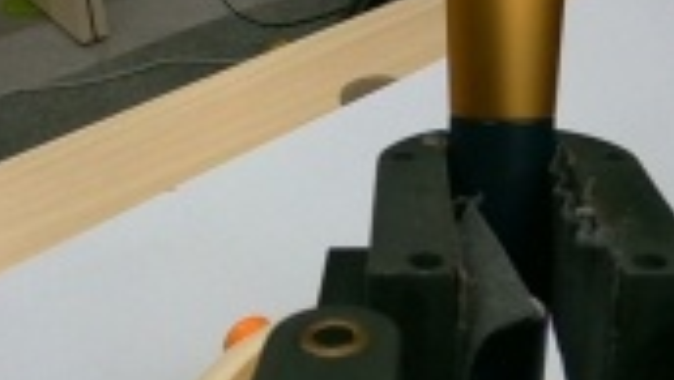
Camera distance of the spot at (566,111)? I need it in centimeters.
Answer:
About 46.5 cm
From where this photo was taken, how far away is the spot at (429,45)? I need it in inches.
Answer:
About 21.7 in
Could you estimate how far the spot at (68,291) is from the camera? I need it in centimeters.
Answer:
About 36.8 cm
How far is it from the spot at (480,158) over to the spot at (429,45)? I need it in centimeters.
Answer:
About 45.5 cm
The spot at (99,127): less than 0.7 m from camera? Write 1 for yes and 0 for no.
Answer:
1
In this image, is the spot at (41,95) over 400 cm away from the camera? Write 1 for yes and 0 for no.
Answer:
0
